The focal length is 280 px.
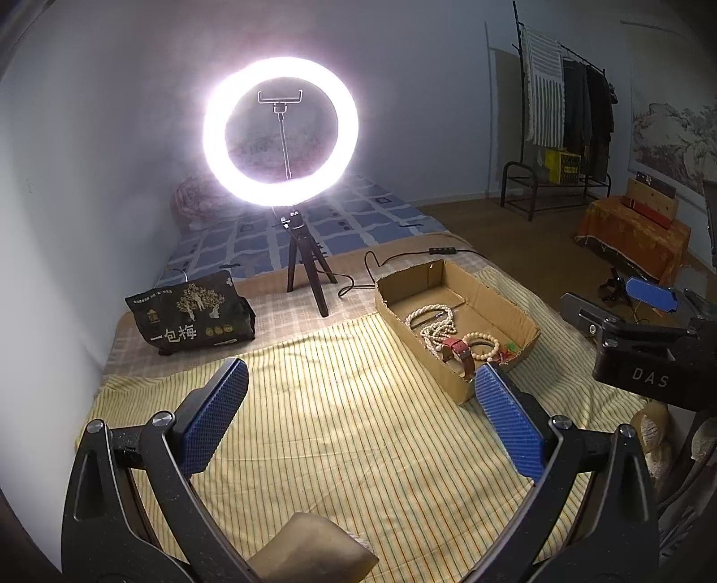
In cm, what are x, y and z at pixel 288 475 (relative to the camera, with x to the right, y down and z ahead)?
(-8.7, 23.9, 27.5)

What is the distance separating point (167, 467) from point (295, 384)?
0.38m

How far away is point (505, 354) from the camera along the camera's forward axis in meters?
0.39

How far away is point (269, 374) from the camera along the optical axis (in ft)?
1.36

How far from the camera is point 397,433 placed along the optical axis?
0.32 metres

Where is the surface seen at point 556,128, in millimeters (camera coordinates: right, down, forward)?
(1516, -1180, 1467)

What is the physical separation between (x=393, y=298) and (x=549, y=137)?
2013 mm

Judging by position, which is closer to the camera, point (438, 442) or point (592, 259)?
point (438, 442)

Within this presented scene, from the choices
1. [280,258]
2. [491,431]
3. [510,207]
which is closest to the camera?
[491,431]

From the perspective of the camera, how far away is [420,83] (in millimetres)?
1504

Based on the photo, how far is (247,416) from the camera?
1.145 ft

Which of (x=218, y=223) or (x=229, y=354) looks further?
(x=218, y=223)

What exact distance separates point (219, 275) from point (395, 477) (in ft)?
1.31

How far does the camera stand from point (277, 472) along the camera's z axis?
27.8cm

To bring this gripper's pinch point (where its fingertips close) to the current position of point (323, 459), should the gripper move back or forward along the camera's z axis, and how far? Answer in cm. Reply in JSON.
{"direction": "forward", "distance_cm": 16.4}

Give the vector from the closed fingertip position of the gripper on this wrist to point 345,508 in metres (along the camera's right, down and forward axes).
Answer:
(-0.015, 0.222, 0.107)

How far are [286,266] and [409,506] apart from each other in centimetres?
64.5

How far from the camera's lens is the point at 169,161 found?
3.256 ft

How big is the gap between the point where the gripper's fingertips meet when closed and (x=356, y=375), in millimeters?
299

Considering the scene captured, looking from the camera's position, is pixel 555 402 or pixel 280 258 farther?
pixel 280 258

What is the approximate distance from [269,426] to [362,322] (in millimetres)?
249

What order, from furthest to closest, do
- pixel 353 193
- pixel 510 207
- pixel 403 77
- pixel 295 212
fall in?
pixel 510 207, pixel 403 77, pixel 353 193, pixel 295 212

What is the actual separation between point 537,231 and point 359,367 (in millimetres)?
1688

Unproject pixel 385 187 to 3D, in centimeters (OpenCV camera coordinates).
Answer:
(18.5, -67.3, 186.5)

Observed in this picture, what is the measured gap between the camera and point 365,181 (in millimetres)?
1496

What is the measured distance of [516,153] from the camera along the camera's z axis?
1965 mm

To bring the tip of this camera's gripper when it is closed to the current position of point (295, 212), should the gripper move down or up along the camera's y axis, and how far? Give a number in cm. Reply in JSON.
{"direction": "up", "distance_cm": 16.4}
